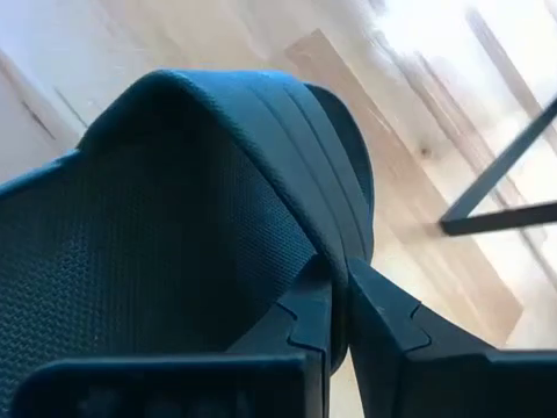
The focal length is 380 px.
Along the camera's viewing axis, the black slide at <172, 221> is 15.0 centimetres out.
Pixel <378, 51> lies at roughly 21.8 centimetres from the camera.
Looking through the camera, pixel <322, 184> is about 11.1 centimetres away.
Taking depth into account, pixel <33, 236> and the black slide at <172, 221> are 4.6 centimetres apart.
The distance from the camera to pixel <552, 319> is 23.9 centimetres.
